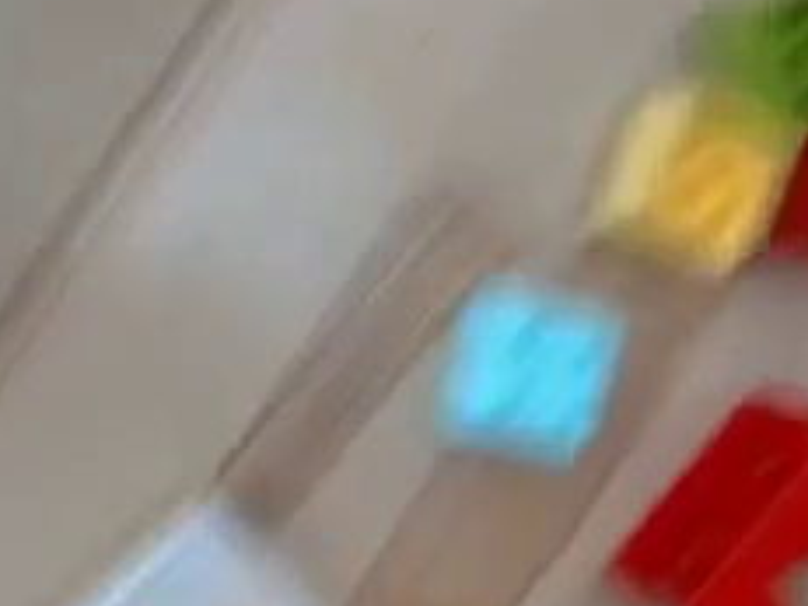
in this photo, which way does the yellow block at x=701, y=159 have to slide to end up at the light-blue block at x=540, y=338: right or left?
left
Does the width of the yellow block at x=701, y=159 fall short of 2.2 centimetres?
nope
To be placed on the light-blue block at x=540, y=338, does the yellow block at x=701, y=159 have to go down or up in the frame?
down
